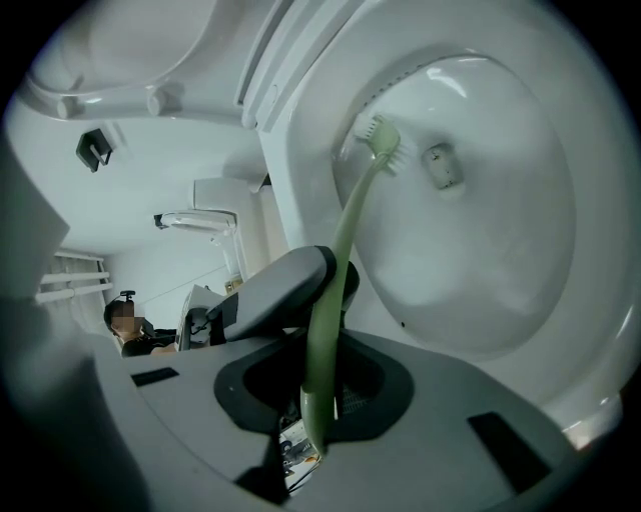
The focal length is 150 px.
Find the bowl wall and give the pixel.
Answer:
(500, 230)

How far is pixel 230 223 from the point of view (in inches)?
33.26

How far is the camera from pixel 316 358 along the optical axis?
84mm

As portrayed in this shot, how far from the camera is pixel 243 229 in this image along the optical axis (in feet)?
2.816

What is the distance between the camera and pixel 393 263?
24.0cm

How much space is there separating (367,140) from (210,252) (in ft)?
9.887

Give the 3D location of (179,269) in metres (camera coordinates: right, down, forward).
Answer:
(-2.455, 0.250, 2.124)

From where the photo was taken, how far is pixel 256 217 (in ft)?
3.030

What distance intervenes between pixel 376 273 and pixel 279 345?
0.188 meters

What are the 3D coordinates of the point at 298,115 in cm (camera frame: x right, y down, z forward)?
(-2.7, -19.4, 16.4)

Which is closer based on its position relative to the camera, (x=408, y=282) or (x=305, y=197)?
(x=305, y=197)

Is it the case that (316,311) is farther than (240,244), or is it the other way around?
(240,244)

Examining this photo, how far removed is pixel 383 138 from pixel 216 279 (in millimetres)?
3121

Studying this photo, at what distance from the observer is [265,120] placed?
0.605ft

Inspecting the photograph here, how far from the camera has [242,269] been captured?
3.526ft

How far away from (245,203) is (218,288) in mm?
2382

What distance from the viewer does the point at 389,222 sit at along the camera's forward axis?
0.848ft

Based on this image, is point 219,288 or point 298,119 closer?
point 298,119
